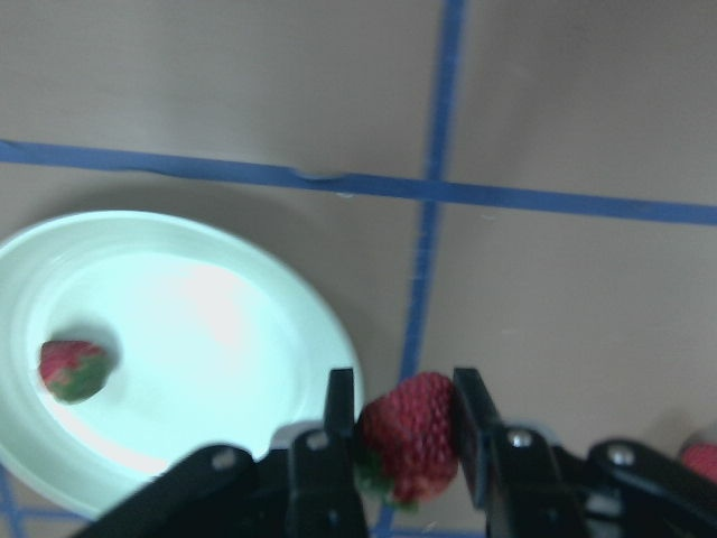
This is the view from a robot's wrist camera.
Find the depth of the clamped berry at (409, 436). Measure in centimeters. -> 13.1 cm
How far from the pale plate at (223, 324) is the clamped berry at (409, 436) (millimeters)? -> 160 mm
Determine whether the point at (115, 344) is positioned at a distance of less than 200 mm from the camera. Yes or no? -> No
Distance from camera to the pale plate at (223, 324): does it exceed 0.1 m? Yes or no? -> Yes
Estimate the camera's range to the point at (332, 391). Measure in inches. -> 5.3 in
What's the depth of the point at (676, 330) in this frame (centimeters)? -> 28.2 cm
